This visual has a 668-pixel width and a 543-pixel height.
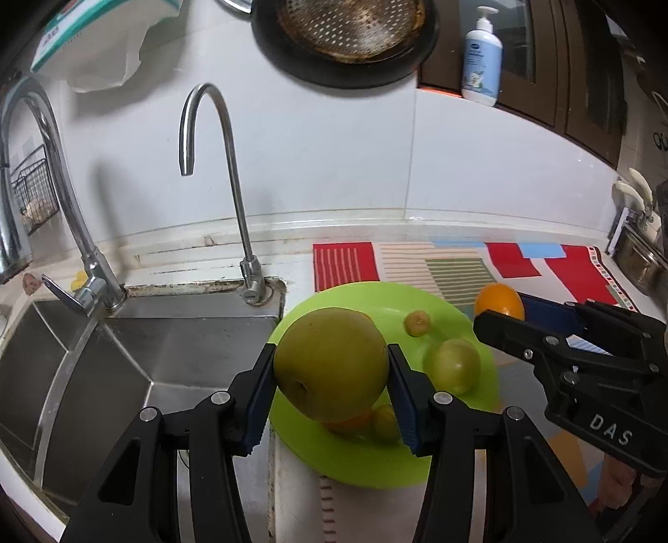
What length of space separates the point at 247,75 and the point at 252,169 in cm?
13.7

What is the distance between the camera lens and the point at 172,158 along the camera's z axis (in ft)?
0.952

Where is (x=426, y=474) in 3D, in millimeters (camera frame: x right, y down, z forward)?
(69, 138, 140)

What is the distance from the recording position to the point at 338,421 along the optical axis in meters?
0.095

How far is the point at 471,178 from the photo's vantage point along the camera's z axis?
0.343m

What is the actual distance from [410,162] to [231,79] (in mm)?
274

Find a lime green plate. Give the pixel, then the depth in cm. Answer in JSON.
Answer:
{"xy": [375, 300], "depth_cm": 28.9}

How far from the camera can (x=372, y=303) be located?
288 millimetres

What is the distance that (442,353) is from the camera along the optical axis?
0.639ft

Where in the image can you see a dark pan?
(346, 37)

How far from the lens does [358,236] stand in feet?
1.264

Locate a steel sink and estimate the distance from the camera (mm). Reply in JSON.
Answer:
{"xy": [125, 355], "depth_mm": 353}

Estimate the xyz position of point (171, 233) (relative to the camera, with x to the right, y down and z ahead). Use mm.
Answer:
(-267, -85, 365)

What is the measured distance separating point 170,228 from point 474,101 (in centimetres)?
52.1

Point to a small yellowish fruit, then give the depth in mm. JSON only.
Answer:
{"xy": [416, 323], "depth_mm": 248}

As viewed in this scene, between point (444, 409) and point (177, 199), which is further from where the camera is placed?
point (177, 199)

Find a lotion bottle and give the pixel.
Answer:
(482, 62)

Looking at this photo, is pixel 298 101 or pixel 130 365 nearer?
pixel 298 101

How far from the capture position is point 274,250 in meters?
0.387

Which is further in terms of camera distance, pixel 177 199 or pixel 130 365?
pixel 130 365

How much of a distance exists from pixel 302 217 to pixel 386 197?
13.1cm

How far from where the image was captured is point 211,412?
0.226ft

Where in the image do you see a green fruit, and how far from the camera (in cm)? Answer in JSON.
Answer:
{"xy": [455, 365], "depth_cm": 18.5}
